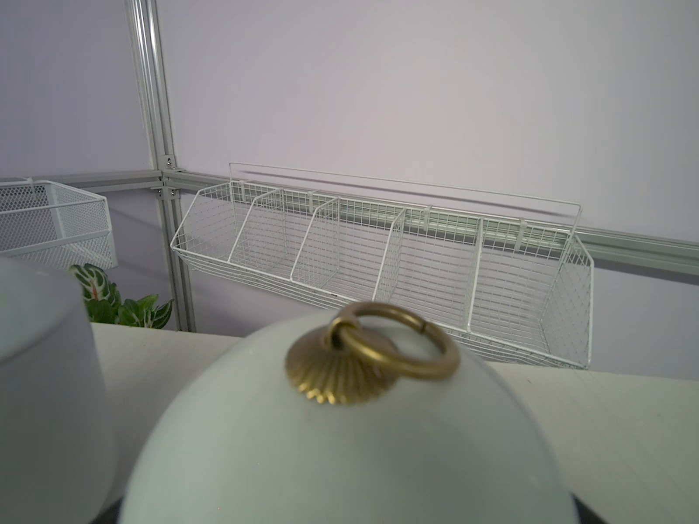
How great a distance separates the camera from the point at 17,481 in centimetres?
7.6

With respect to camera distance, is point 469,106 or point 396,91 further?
point 396,91

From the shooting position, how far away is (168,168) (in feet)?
1.969

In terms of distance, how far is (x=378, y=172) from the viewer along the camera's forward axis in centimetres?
44.4

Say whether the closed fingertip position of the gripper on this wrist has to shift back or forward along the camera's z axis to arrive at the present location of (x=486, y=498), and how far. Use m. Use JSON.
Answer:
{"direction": "back", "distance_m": 0.039}

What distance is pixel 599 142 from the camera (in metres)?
0.336

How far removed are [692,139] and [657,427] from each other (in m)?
0.312

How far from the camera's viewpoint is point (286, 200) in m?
0.510

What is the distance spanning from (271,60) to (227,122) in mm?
134

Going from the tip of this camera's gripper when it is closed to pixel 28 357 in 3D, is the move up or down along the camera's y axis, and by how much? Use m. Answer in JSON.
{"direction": "up", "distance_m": 0.025}

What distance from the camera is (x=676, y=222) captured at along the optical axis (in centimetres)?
32.9

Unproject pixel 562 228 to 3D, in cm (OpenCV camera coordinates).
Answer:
(26.0, -3.9, 36.3)

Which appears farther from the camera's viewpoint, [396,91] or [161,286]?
[161,286]

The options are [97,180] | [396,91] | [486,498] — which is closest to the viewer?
[486,498]

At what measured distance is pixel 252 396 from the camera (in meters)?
0.071

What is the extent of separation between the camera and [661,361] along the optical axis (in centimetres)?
38.5

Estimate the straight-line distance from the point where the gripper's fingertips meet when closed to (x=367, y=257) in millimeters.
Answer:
404

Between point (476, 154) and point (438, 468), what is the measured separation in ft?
1.277

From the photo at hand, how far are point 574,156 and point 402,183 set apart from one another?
20.5 centimetres

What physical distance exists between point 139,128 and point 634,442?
2.508ft

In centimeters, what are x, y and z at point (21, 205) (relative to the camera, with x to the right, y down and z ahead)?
(-47.3, -7.5, 41.2)

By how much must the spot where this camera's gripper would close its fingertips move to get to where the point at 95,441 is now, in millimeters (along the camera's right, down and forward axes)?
(-86, 9, 3)

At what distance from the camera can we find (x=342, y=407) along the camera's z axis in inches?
2.78

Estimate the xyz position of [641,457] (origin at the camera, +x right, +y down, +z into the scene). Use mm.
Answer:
(141, 88, 146)

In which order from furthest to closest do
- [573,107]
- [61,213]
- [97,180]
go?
[97,180]
[61,213]
[573,107]

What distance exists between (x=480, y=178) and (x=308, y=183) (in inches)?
10.43
